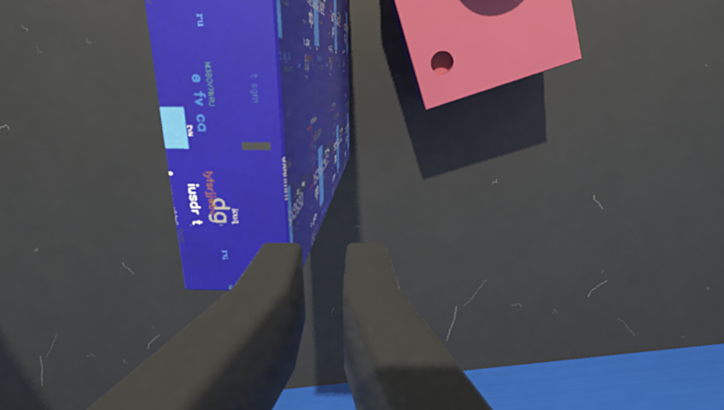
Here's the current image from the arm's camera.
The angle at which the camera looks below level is 72 degrees.
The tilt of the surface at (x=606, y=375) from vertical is 0 degrees.
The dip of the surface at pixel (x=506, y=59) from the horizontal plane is 0 degrees.
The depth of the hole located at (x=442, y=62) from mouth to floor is 1.0 centimeters.
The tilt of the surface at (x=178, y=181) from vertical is 90 degrees.
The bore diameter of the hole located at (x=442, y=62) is 1.3 centimeters.
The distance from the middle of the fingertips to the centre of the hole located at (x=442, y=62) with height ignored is 6.9 centimeters.
